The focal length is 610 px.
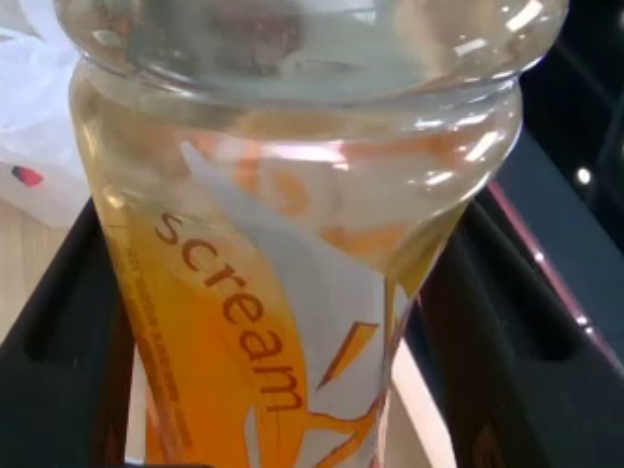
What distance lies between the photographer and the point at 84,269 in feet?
0.307

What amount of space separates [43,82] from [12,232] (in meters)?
0.095

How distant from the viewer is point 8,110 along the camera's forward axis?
24.6 centimetres

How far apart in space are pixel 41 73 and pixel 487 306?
257mm

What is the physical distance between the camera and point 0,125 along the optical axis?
0.768 feet

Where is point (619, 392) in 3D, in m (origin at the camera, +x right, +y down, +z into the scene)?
(0.036, 0.019, 0.079)

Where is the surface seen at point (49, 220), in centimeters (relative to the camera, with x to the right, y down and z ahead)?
(-15.9, -0.8, 35.5)

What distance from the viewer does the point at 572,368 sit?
8.2 cm

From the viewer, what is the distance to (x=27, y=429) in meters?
0.068

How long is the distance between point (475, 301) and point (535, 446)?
0.024 metres

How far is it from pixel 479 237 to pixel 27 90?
23.1 cm

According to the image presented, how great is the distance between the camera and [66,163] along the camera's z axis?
254mm

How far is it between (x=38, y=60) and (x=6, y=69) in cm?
1.7

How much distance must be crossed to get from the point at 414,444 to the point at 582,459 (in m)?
0.357

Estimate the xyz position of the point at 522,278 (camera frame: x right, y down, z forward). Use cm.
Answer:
(3.1, 0.6, 9.5)

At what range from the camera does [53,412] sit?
0.232 ft

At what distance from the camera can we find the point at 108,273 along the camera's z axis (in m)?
0.093

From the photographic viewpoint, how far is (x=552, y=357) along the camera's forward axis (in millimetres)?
86
